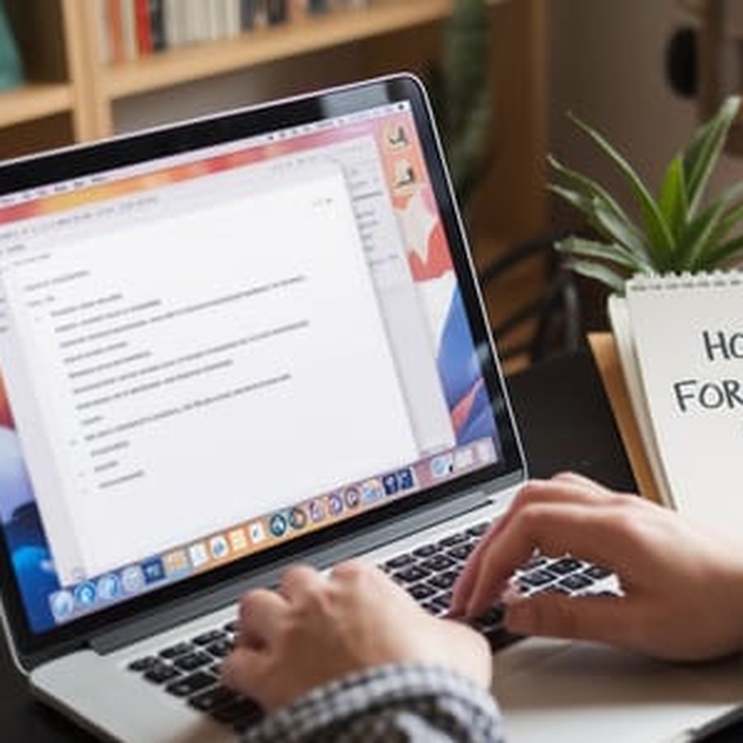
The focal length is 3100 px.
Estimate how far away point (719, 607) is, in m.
1.422
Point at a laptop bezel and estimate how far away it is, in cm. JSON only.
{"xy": [135, 155], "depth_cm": 148.6}
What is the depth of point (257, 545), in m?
1.514
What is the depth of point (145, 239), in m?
1.486
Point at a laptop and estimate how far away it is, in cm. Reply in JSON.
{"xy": [242, 418], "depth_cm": 151.2}
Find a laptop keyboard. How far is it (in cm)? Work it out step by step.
Location: (413, 575)
Edge pixels: (145, 679), (612, 575)
Apparent span = sqrt((612 - 145)^2 + (679 - 575)^2) = 478 px
True span: about 23.1 cm
Distance = focal length * true span / apparent span = 3100 * 23.1 / 478 = 149.8 cm
